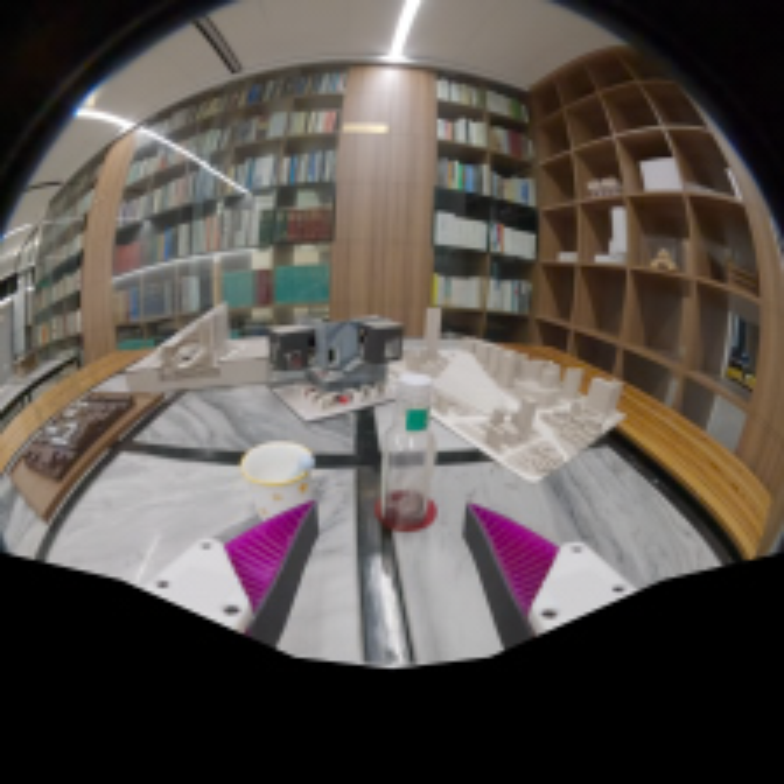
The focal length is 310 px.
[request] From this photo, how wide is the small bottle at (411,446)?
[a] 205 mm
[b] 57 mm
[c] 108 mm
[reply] b
